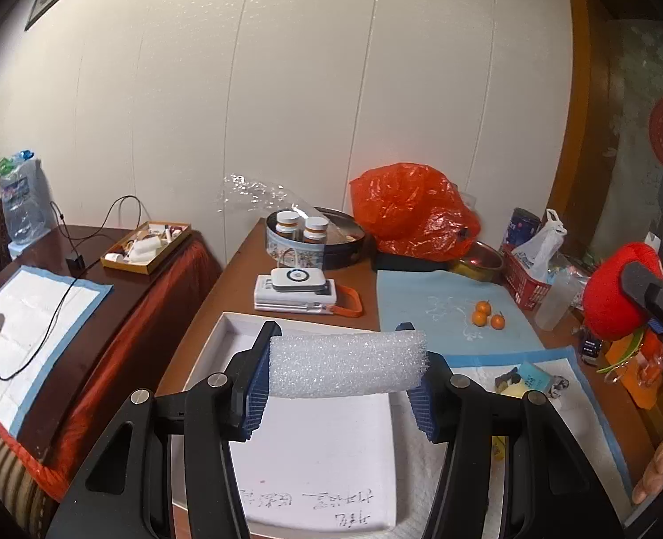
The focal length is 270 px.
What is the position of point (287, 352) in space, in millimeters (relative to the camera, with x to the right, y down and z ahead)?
(-15, 28, 89)

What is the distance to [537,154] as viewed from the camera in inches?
27.45

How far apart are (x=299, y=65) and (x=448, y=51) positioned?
0.448m

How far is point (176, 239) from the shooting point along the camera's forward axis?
30.16 inches

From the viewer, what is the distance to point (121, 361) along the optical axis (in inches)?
16.35

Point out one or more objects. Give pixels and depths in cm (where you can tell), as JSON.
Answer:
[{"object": "blue mat", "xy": [447, 312], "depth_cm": 55.0}, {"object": "white power bank", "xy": [296, 295], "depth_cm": 47.6}, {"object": "white bag", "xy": [542, 245], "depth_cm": 56.9}, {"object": "red basket", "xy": [526, 285], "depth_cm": 55.3}, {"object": "brass bowl", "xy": [480, 263]}, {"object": "main table", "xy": [234, 294], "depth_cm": 51.0}]

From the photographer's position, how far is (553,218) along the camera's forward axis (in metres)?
0.570

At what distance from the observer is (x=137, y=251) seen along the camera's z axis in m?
0.658

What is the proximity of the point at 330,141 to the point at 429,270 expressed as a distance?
0.456 m

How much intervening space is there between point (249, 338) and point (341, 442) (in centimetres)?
22.2

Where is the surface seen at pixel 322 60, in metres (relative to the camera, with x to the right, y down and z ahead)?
(-0.028, -0.587, 0.605)

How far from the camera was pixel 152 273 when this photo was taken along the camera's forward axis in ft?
2.075

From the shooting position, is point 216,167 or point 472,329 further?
point 216,167

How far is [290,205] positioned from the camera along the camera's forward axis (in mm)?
714

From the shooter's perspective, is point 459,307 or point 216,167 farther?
point 216,167

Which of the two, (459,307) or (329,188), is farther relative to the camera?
(329,188)

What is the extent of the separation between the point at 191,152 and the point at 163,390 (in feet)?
2.402

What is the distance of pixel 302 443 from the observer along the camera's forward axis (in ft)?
0.922
